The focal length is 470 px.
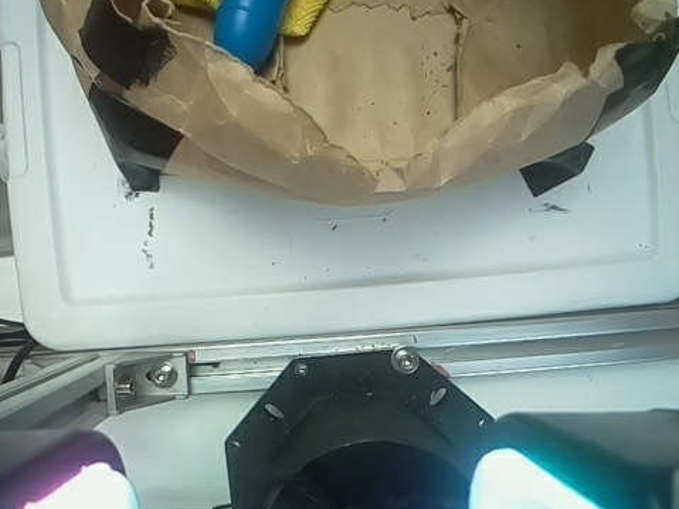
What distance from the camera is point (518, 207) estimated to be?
0.926 feet

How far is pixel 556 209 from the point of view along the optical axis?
0.285 metres

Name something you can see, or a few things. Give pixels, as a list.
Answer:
- paper bag (321, 146)

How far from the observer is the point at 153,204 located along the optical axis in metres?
0.266

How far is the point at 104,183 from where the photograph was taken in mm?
264

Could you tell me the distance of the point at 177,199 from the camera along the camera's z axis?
26.7 cm
